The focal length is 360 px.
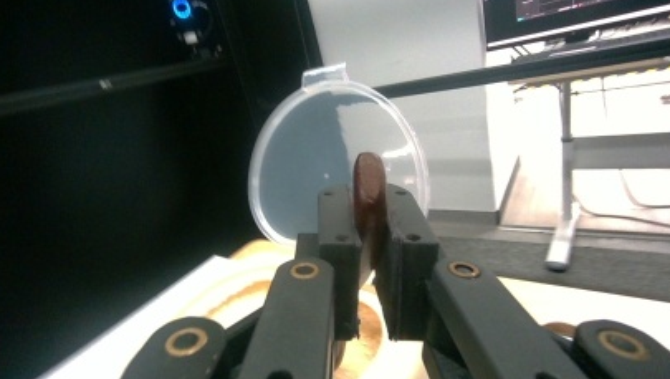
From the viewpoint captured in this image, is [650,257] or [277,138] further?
[650,257]

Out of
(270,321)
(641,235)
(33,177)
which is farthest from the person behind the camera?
(641,235)

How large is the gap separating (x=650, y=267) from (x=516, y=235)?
49.5cm

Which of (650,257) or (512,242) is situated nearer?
(650,257)

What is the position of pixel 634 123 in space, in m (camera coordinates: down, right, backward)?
(-0.278, 1.254, -1.513)

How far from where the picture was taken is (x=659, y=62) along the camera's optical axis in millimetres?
870

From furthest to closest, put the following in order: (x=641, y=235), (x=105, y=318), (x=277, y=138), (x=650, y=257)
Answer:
(x=641, y=235), (x=650, y=257), (x=105, y=318), (x=277, y=138)

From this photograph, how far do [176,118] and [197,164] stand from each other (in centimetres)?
18.5

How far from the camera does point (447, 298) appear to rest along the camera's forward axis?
65 millimetres

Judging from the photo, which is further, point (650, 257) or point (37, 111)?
point (650, 257)

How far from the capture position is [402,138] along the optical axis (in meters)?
0.234

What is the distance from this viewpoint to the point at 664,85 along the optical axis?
1516mm

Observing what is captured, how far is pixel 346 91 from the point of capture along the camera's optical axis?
0.855ft

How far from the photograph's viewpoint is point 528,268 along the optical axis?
149.1 centimetres

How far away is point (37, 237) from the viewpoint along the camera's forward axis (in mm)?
954

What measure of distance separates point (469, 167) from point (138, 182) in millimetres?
1444

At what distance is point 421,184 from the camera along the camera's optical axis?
0.738ft

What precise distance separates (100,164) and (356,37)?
115.1 cm

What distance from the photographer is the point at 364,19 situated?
1.572 metres

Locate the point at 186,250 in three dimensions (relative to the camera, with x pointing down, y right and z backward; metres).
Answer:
(0.229, -0.557, -1.335)

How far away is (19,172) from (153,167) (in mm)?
361

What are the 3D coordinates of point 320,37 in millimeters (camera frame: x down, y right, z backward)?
(-715, -70, -1691)

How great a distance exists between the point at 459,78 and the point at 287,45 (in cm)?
73.4
